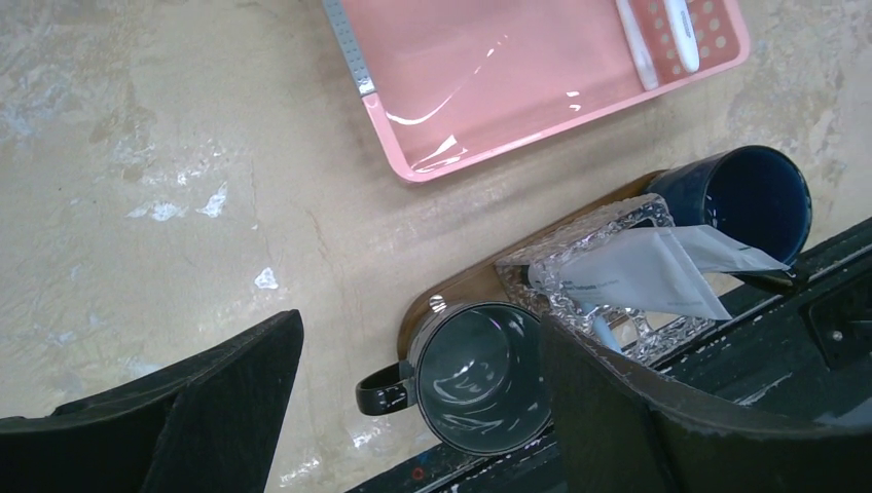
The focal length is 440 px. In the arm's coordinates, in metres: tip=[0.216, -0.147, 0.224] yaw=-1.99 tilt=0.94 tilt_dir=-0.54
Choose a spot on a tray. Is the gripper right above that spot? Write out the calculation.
Tray: pixel (485, 74)
Going straight down, the gripper lands at: (386, 301)
Error right in the image ≈ 0.082 m
Error up in the image ≈ 0.196 m
Image right, in the arm's axes = (cos(yaw), sin(yaw)) = (cos(-1.99), sin(-1.99)) = (-0.407, -0.913)
Image up, in the arm's axes = (-sin(yaw), cos(yaw)) = (0.913, -0.407)
Move = error right · image right + error up · image up = 0.082 · (-0.407, -0.913) + 0.196 · (0.913, -0.407) = (0.146, -0.155) m
New position = tip + move = (0.216, -0.147) + (0.146, -0.155) = (0.362, -0.302) m
Distance to move = √(0.146² + (-0.155)²) = 0.213 m
Lined up (within 0.02 m)? 0.213 ≥ 0.02, so no
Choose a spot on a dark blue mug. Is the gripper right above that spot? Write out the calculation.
Dark blue mug: pixel (739, 190)
Going straight down, the gripper lands at: (386, 301)
Error right in the image ≈ 0.266 m
Error up in the image ≈ 0.088 m
Image right, in the arm's axes = (cos(yaw), sin(yaw)) = (cos(-1.99), sin(-1.99)) = (-0.407, -0.913)
Image up, in the arm's axes = (-sin(yaw), cos(yaw)) = (0.913, -0.407)
Move = error right · image right + error up · image up = 0.266 · (-0.407, -0.913) + 0.088 · (0.913, -0.407) = (-0.028, -0.279) m
New position = tip + move = (0.216, -0.147) + (-0.028, -0.279) = (0.188, -0.426) m
Distance to move = √((-0.028)² + (-0.279)²) = 0.280 m
Lined up (within 0.02 m)? 0.280 ≥ 0.02, so no
